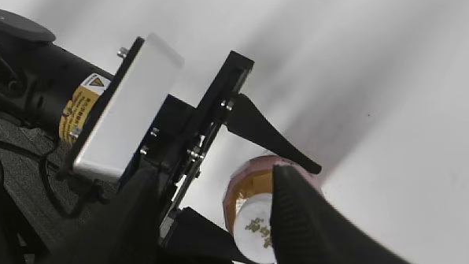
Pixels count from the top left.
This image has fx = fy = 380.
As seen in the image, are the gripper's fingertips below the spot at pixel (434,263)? No.
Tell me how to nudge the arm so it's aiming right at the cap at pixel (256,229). Needs 19 mm to the right and 48 mm down to point at the cap at pixel (256,229).
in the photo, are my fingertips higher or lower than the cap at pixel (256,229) The fingertips are higher in the photo.
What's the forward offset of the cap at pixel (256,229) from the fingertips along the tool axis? Looks like 39 mm.
